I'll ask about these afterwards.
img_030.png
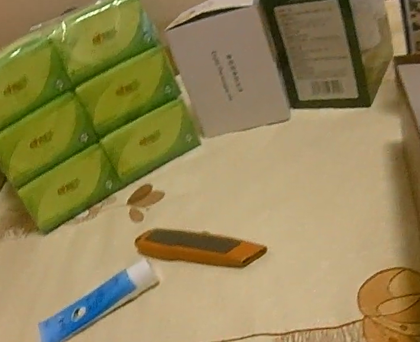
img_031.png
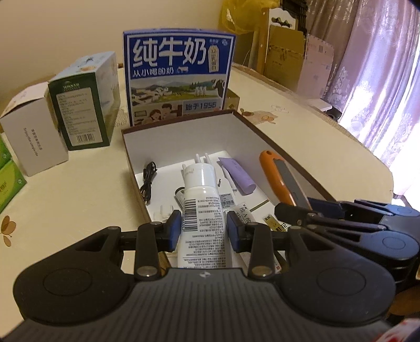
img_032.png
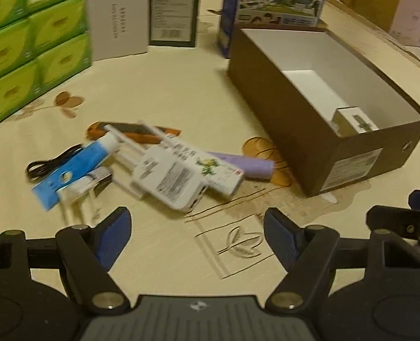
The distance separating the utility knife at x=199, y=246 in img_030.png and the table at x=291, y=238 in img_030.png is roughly 9.0 centimetres.
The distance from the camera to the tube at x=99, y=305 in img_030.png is 41.0 centimetres.
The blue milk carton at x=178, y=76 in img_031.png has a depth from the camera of 36.2 centimetres.
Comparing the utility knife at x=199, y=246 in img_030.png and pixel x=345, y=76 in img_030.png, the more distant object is pixel x=345, y=76 in img_030.png.
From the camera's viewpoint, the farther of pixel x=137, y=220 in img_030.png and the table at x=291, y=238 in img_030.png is pixel x=137, y=220 in img_030.png.
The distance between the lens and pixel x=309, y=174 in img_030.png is 50.8 centimetres.
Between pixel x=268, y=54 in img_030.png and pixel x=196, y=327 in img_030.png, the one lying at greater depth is pixel x=268, y=54 in img_030.png.
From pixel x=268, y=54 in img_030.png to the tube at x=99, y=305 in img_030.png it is 39.6 centimetres.
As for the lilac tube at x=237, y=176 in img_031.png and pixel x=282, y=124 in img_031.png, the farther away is pixel x=282, y=124 in img_031.png.
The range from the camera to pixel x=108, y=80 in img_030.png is 57.5 centimetres.
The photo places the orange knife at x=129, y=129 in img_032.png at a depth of 45.7 centimetres.
